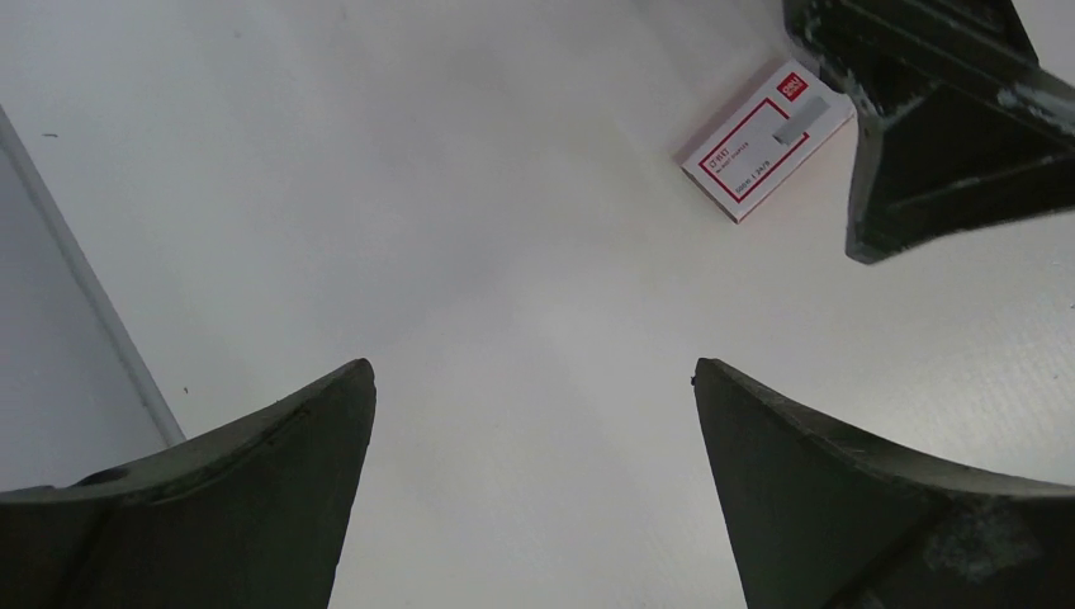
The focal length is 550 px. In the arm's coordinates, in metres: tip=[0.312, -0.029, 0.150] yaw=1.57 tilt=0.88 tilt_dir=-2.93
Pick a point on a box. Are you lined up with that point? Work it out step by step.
Box: at (765, 140)
Spot straight below the gripper: (603, 332)
Error right in the picture: about 0.076 m
Error up in the picture: about 0.091 m
Picture right, in the arm's axes = (cos(yaw), sin(yaw)) = (cos(1.57), sin(1.57)) = (0.001, 1.000)
Picture up, in the arm's axes = (-sin(yaw), cos(yaw)) = (-1.000, 0.001)
Move = error right * picture right + error up * picture up = 0.076 * (0.001, 1.000) + 0.091 * (-1.000, 0.001) = (-0.091, 0.076) m
New position = tip + move = (0.312, -0.029) + (-0.091, 0.076) = (0.221, 0.047) m
Length of the move = sqrt((-0.091)^2 + 0.076^2) = 0.119 m
Lined up (within 0.02 m)? 0.119 >= 0.02, so no
